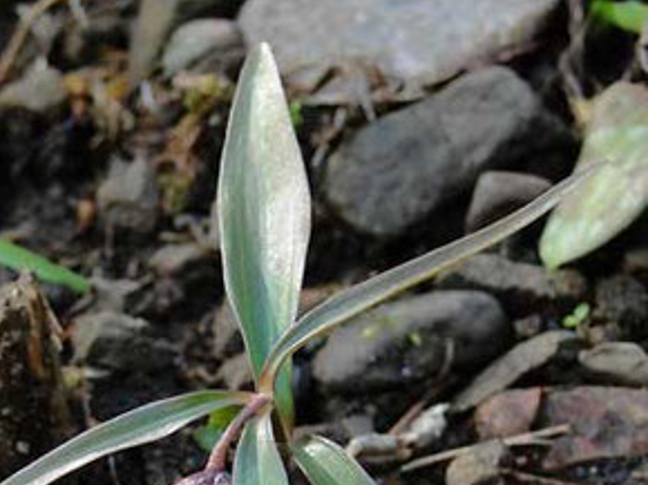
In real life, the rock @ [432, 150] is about 4.0 cm long.
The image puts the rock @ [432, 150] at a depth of 39.7 cm.
